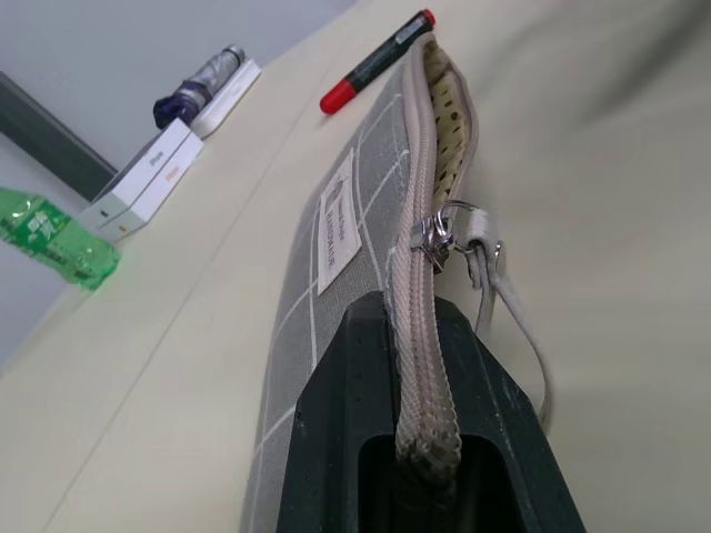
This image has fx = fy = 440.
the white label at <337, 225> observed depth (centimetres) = 16
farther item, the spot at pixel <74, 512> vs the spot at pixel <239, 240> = spot at pixel <239, 240>
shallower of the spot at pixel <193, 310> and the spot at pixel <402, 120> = spot at pixel <402, 120>
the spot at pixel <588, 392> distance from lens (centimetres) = 11
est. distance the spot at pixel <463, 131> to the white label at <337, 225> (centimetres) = 5
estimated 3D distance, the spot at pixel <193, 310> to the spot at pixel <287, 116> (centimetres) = 27
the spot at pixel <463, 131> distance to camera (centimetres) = 13
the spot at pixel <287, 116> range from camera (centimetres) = 48
